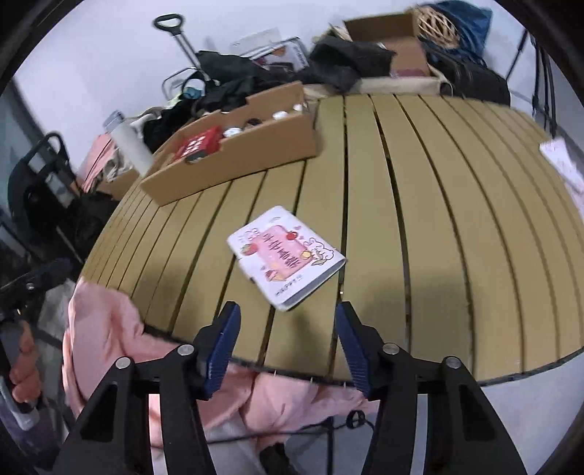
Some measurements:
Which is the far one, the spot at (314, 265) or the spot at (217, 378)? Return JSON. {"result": "spot at (314, 265)"}
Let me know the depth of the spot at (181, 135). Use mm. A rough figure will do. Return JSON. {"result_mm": 454}
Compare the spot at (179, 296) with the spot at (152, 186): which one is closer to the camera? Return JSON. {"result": "spot at (179, 296)"}
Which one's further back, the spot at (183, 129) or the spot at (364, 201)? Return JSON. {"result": "spot at (183, 129)"}
